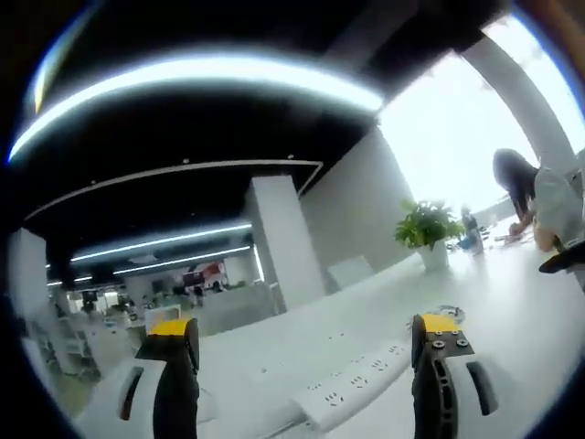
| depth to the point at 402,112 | 198.5 centimetres |
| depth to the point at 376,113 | 233.5 centimetres |
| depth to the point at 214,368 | 37.4 centimetres |
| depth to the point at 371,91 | 198.0 centimetres |
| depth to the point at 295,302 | 300.7 centimetres |
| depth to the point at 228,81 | 157.0 centimetres |
